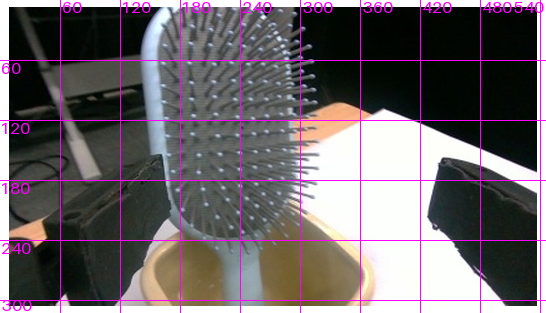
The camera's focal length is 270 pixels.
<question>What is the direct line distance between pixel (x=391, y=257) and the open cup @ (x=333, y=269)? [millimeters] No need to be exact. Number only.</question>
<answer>147</answer>
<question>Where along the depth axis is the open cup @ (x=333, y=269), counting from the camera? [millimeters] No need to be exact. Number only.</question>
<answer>141</answer>
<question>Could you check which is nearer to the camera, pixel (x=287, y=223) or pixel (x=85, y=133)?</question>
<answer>pixel (x=287, y=223)</answer>
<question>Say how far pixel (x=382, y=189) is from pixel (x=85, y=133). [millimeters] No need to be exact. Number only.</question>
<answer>1664</answer>
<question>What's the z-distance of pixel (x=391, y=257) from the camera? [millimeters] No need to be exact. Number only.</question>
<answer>256</answer>
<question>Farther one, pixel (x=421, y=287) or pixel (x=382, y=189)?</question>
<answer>pixel (x=382, y=189)</answer>
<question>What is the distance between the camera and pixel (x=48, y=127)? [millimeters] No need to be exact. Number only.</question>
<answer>1521</answer>
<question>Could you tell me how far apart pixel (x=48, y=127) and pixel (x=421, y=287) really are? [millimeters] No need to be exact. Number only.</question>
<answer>1925</answer>
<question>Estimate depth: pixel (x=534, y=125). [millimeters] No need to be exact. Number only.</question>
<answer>542</answer>
